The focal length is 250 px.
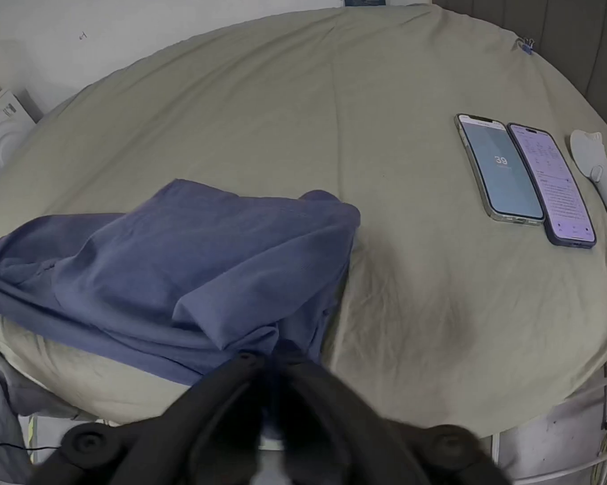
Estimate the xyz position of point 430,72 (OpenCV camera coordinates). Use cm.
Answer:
(20.0, -25.0, 29.6)

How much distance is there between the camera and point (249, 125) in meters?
0.276

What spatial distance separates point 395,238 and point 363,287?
4.7 cm

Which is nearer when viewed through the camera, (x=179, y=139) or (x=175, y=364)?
(x=175, y=364)

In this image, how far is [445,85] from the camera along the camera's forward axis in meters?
0.278

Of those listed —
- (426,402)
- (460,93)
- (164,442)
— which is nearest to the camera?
(164,442)

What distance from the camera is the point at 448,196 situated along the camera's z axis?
198mm

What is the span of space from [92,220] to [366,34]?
579mm

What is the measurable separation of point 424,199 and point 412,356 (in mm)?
126

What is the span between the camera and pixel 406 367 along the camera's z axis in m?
0.141

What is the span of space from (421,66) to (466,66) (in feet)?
0.298

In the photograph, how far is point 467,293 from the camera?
15.7 cm

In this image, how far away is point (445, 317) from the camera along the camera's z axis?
15.2cm

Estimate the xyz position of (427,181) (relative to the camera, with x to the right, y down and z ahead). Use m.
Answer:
(0.113, -0.054, 0.208)

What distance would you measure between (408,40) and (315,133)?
349 millimetres

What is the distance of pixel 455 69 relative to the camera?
0.971 feet

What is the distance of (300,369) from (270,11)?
1198 millimetres

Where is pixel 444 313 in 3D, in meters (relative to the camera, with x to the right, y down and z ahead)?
(0.097, 0.048, 0.154)

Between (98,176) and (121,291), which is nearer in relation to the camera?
(121,291)

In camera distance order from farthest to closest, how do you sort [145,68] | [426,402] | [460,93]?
1. [145,68]
2. [460,93]
3. [426,402]

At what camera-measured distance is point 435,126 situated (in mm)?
242

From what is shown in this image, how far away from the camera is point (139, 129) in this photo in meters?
0.320

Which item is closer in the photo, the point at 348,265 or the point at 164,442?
the point at 164,442
